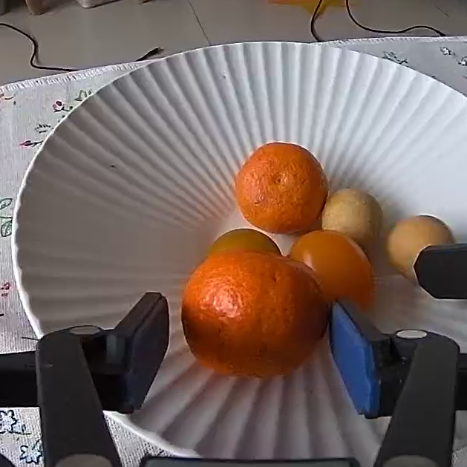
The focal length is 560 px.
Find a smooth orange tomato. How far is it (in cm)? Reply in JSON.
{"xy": [341, 267], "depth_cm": 18.5}
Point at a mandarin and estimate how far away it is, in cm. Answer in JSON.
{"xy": [255, 310], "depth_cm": 14.2}
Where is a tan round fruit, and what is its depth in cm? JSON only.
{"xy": [411, 234], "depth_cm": 19.2}
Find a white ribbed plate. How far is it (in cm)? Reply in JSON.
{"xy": [126, 197], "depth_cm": 21.8}
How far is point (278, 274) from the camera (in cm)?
14.8
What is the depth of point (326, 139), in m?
0.259
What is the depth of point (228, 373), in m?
0.148
